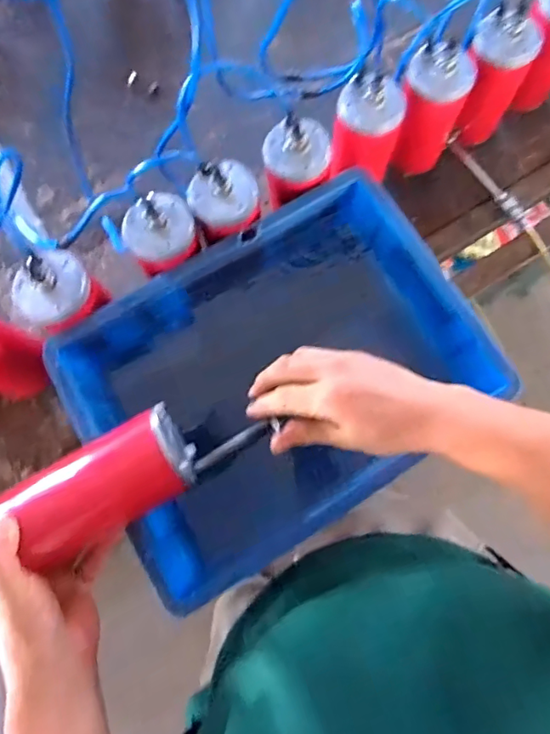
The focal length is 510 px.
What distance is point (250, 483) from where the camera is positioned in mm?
592

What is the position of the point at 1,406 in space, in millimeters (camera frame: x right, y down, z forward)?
(-347, 47, 664)

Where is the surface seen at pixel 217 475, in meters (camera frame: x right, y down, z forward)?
(-0.064, 0.118, 0.591)

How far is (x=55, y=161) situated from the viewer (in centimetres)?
72.0

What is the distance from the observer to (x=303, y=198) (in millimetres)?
560

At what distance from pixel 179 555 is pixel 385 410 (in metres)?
0.275

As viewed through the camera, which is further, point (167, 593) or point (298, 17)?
point (298, 17)

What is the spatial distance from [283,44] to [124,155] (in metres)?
0.298

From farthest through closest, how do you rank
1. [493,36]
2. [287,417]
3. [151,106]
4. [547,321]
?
[547,321], [151,106], [493,36], [287,417]

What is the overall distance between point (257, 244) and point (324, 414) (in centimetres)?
21.6

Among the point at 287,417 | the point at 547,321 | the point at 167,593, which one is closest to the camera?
the point at 287,417

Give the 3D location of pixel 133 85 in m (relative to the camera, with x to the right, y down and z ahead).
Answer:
(-0.218, -0.433, 0.743)

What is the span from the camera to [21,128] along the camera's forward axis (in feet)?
2.368

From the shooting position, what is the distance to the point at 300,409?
0.437m

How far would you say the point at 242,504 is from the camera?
0.589 metres

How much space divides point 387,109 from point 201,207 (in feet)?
0.776

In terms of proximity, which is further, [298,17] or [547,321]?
[547,321]

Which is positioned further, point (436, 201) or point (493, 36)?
point (436, 201)

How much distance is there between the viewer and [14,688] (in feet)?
1.327

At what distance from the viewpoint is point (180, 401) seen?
1.985ft

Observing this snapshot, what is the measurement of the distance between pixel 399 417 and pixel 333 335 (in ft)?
0.735

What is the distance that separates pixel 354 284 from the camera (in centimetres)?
60.2

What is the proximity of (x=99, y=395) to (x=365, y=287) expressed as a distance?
12.72 inches
